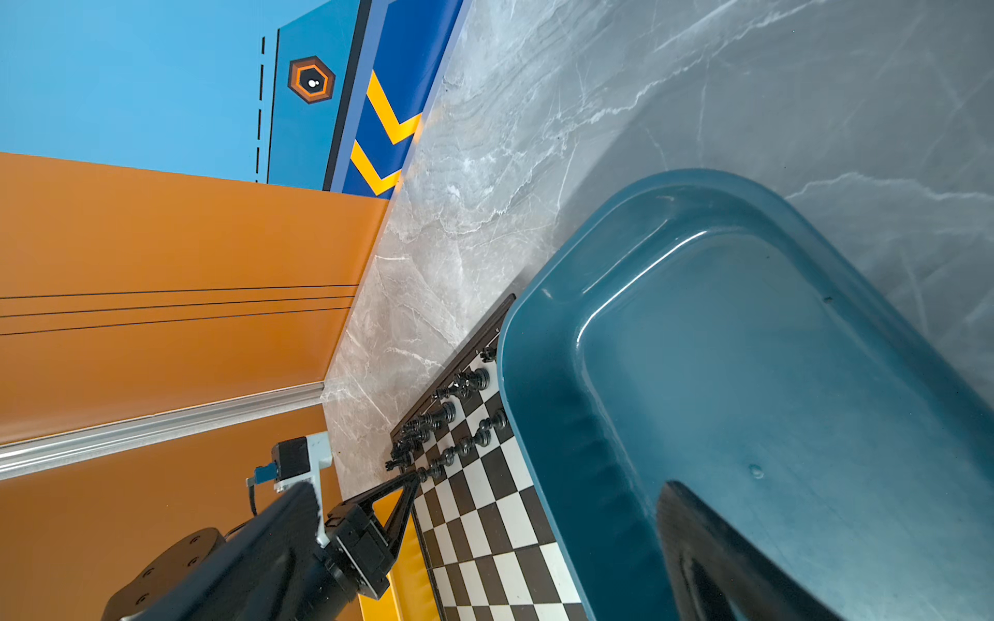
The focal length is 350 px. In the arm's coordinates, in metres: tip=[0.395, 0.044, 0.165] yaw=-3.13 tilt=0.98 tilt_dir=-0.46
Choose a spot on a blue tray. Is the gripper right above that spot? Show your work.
Blue tray: at (705, 356)
Going straight down, the gripper lands at: (704, 389)
Gap right in the image: about 0.000 m
Gap up in the image: about 0.016 m
Image right, in the arm's axes = (cos(yaw), sin(yaw)) = (cos(-3.13), sin(-3.13)) = (-1.000, -0.012)
Image up, in the arm's axes = (-sin(yaw), cos(yaw)) = (0.012, -1.000)
Move = gap right * image right + gap up * image up = 0.000 * (-1.000, -0.012) + 0.016 * (0.012, -1.000) = (0.000, -0.016) m
New position = tip + move = (0.395, 0.044) + (0.000, -0.016) = (0.395, 0.028) m
Length of the move = sqrt(0.000^2 + (-0.016)^2) = 0.016 m
Lined up (within 0.02 m)? 0.016 < 0.02, so yes
